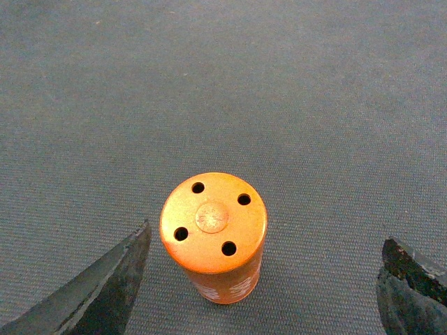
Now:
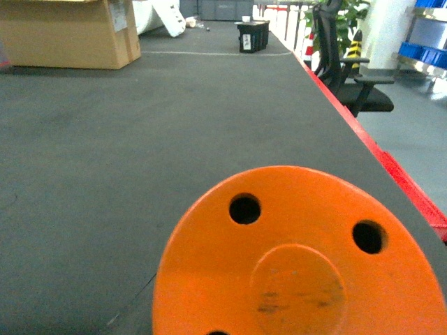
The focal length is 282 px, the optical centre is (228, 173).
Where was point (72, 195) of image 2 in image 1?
[58, 177]
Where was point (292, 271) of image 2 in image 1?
moved
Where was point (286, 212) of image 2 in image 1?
moved
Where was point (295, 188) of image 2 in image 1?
moved
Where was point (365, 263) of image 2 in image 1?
moved
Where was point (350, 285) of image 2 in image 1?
moved
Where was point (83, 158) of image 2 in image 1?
[79, 89]
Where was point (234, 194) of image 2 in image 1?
moved
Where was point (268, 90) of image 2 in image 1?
out of view
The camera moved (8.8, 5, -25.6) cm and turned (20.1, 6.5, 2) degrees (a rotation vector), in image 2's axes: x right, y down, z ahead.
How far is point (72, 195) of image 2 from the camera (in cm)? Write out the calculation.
In image 1: (58, 177)
Lens distortion: small
With the camera's turn undone = (58, 177) rotated by (-20.1, -6.5, -2) degrees = (-3, 294)
Parallax in y = 294 - 195 = 99 px
Pixels from centre = 294 - 173 = 121 px
Depth = (focal length · move down - pixels from centre · move ahead) / parallax = (282 · 5 - 121 · (-25.6)) / 99 = (1410 - (-3097.6)) / 99 = 4507.6 / 99 = 45.5 cm
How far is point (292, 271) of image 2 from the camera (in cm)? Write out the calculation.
In image 1: it moved, so can't triangulate
Depth by eye ≈ 7.8 cm
